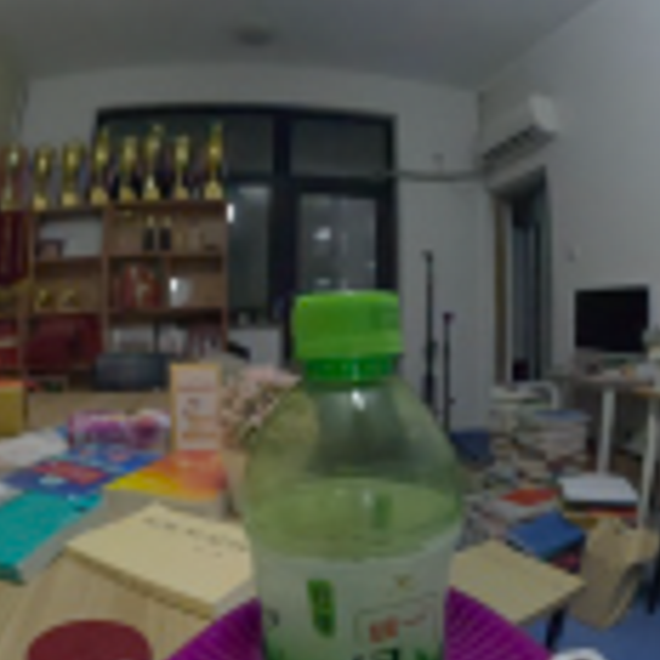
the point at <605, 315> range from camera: 7.7 ft
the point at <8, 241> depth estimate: 9.1 ft
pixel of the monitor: <611, 321>
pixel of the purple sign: no purple sign visible
